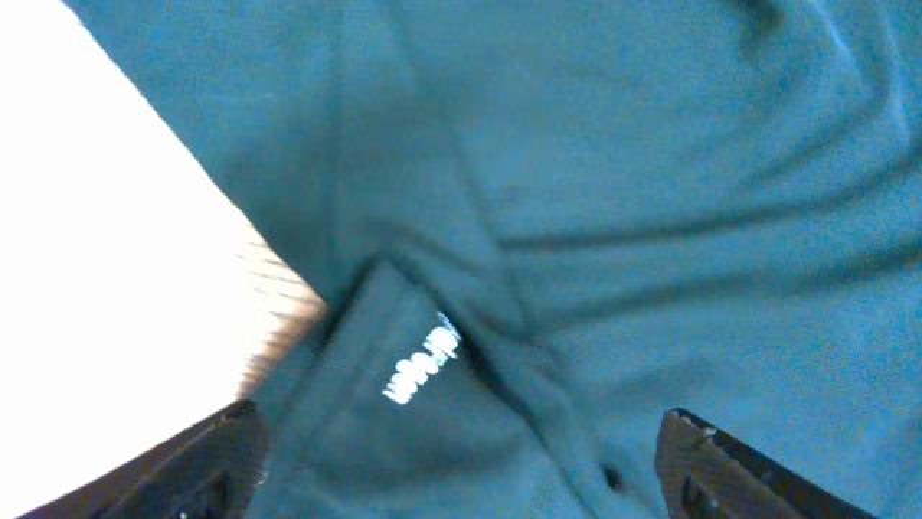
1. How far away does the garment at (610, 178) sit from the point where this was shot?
20.7 cm
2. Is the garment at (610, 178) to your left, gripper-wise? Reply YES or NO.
NO
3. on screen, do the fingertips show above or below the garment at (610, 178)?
below
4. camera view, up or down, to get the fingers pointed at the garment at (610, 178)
up
